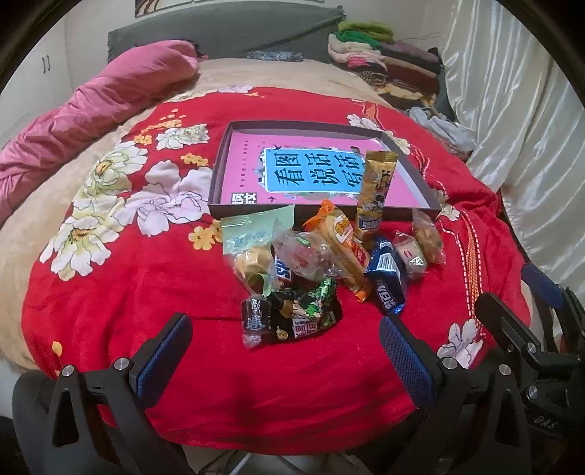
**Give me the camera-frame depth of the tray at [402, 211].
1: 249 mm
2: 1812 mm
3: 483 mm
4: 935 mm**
1

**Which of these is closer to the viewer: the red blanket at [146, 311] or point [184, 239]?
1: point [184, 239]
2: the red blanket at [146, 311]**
2

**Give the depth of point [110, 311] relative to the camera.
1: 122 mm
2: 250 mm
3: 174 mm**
3

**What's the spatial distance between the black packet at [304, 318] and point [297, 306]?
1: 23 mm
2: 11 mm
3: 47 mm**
2

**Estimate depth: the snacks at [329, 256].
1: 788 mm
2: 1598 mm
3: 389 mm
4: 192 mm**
4

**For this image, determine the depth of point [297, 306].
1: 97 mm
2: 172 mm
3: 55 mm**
2

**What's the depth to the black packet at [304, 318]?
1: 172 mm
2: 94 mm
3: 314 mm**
1

